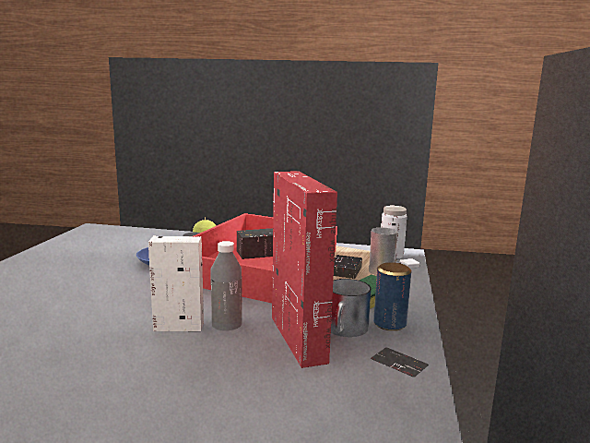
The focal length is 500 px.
From where the picture was taken, the card seen at (x=399, y=362) is about 87 centimetres away.
In this photo, of the can seen at (x=392, y=296) and the box seen at (x=303, y=265), the one closer to the camera is the box.
The surface at (x=396, y=358) and the mug seen at (x=382, y=247) differ in depth, and the closer of them is the surface at (x=396, y=358).
From where the picture was taken, the surface at (x=278, y=410) is about 74 centimetres away.
As the crow flies, the surface at (x=402, y=280) to the box seen at (x=303, y=265) is 25 centimetres.
Comparing the surface at (x=402, y=280) and the surface at (x=390, y=212), the more distant object is the surface at (x=390, y=212).
